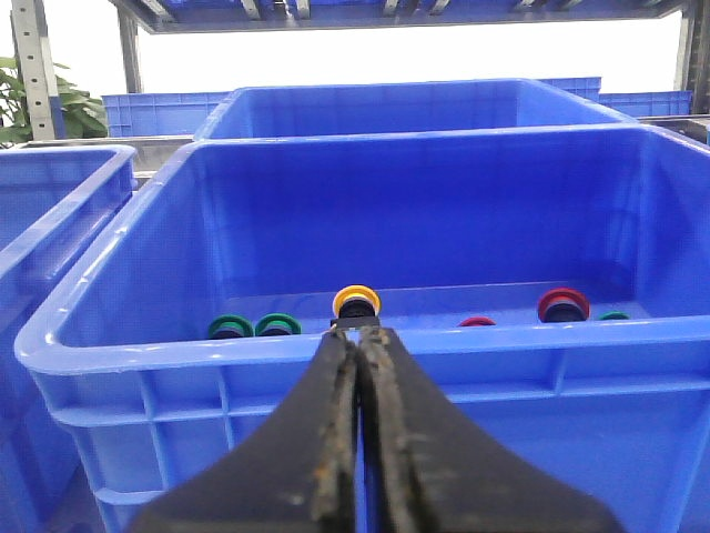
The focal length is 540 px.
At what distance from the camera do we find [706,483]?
0.26 metres

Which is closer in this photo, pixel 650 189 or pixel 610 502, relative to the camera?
pixel 610 502

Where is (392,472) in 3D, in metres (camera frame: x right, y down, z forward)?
(0.005, 0.030, 0.071)

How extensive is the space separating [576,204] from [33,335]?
1.521 ft

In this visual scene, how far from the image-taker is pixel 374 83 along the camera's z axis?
79.4cm

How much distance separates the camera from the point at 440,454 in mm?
68

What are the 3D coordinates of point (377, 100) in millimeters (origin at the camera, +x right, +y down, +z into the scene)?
(32, -207, 797)

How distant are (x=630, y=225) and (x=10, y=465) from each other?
1.694 ft

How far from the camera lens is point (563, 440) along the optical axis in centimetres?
23.7

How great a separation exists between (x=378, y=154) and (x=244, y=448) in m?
0.44

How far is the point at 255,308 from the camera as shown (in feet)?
1.74

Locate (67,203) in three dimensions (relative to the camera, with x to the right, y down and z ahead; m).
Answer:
(-0.188, -0.025, 0.356)

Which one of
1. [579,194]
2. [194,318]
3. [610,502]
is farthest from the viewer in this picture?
[579,194]

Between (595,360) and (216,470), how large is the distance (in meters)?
0.19

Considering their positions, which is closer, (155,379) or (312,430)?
(312,430)

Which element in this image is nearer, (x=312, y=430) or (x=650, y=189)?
(x=312, y=430)

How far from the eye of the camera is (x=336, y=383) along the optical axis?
9.3cm

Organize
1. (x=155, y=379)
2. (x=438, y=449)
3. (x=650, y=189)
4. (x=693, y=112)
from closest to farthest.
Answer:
(x=438, y=449), (x=155, y=379), (x=650, y=189), (x=693, y=112)

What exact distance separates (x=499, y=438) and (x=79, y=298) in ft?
0.64

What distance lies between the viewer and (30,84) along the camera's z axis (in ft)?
4.07

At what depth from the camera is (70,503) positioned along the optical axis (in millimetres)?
315

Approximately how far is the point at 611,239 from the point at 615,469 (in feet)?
1.11

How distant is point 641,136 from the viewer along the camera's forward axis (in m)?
0.49
